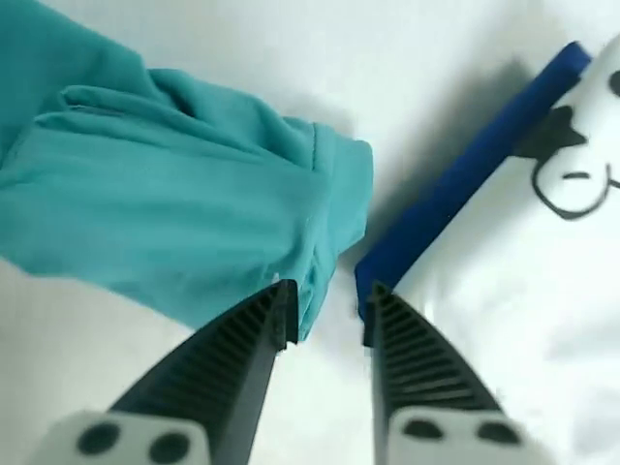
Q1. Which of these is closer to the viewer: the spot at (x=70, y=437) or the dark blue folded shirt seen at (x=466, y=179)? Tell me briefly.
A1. Looks like the spot at (x=70, y=437).

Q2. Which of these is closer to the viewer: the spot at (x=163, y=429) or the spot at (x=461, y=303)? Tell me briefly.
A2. Looks like the spot at (x=163, y=429).

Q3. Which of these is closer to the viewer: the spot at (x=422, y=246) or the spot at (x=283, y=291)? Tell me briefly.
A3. Looks like the spot at (x=283, y=291).

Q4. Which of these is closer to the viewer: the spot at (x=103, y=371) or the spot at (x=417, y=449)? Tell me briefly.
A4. Looks like the spot at (x=417, y=449).

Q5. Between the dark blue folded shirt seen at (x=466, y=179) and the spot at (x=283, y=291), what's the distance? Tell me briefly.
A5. roughly 10 cm

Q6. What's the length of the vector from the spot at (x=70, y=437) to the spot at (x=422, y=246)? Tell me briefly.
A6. My estimate is 15 cm.

